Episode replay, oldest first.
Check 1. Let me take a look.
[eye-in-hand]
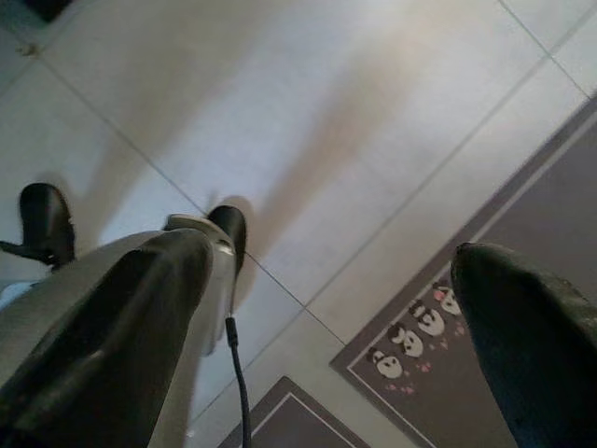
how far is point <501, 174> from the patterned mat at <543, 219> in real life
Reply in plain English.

The real-world distance between the patterned mat at <543, 219> and point <501, 174> is approximately 10.4 cm.

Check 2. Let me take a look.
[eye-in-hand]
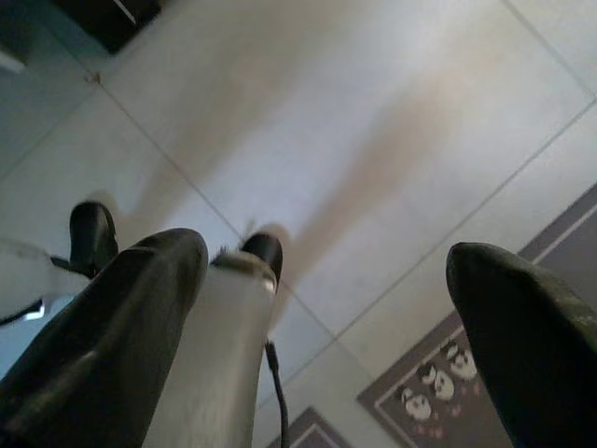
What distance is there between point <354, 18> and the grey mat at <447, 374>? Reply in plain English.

Measured in 3D, the distance from point <354, 18> to the grey mat at <447, 374> is 59.7 cm.

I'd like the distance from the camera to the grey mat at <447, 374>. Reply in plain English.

The grey mat at <447, 374> has a depth from the camera of 62.0 cm.

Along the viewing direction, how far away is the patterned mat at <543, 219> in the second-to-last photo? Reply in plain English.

Looking through the camera, the patterned mat at <543, 219> in the second-to-last photo is about 61.9 cm away.

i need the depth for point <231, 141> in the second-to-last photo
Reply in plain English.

Judging by eye, point <231, 141> in the second-to-last photo is 60.0 cm from the camera.

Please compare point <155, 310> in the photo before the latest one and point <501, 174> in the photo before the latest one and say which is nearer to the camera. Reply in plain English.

Between point <155, 310> in the photo before the latest one and point <501, 174> in the photo before the latest one, the one more in the foreground is point <155, 310> in the photo before the latest one.

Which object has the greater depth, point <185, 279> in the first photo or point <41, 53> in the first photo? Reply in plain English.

Of point <185, 279> in the first photo and point <41, 53> in the first photo, the more distant from the viewpoint is point <41, 53> in the first photo.

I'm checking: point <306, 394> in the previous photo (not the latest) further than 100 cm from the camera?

no

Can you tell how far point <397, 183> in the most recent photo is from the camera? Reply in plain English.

Relative to the camera, point <397, 183> in the most recent photo sits at a depth of 60.8 cm.

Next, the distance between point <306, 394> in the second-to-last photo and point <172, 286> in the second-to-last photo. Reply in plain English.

The distance separating point <306, 394> in the second-to-last photo and point <172, 286> in the second-to-last photo is roughly 63.9 cm.

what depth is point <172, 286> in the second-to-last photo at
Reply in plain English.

The camera sees point <172, 286> in the second-to-last photo at a depth of 7.8 cm.

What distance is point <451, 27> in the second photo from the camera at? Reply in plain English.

The distance from the camera to point <451, 27> in the second photo is 59.4 cm.

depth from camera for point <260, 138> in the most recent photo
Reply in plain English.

The distance between the lens and point <260, 138> in the most recent photo is 61.3 cm.

